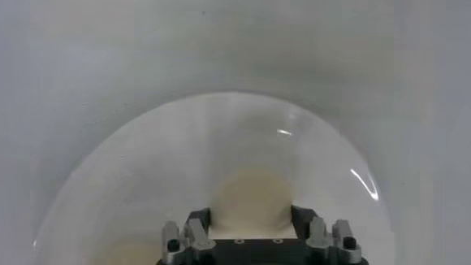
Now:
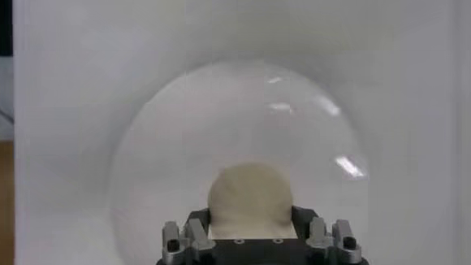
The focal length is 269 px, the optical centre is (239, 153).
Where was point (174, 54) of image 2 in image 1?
[136, 77]
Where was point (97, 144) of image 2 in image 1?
[23, 203]
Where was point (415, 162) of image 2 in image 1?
[450, 216]
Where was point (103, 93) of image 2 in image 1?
[33, 132]
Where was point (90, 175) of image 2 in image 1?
[11, 247]
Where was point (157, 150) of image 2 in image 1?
[108, 214]
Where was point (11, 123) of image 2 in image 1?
out of view
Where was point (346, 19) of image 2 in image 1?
[371, 31]
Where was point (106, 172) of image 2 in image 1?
[36, 242]
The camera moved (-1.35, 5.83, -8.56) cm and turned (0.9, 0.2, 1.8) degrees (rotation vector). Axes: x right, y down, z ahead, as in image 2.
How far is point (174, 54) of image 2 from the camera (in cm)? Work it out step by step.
In image 1: (136, 77)
Lens distortion: small
Without the rotation = (136, 77) rotated by (-0.9, -0.2, -1.8) degrees = (133, 85)
Parallax in x = 133 - 174 = -41 px
Pixels from centre = 133 - 239 = -106 px
Depth = (focal length × move right - pixels from centre × move ahead) / parallax = (269 × (-1.35) - (-106) × (-8.56)) / (-41) = (-363.15 - 907.36) / (-41) = -1270.51 / (-41) = 31.0 cm
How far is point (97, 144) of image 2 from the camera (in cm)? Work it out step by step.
In image 1: (23, 203)
Lens distortion: small
Without the rotation = (23, 203) rotated by (-0.9, -0.2, -1.8) degrees = (22, 214)
Parallax in x = 22 - 97 = -75 px
Pixels from centre = 22 - 239 = -217 px
Depth = (focal length × move right - pixels from centre × move ahead) / parallax = (269 × (-1.35) - (-217) × (-8.56)) / (-75) = (-363.15 - 1857.52) / (-75) = -2220.67 / (-75) = 29.6 cm
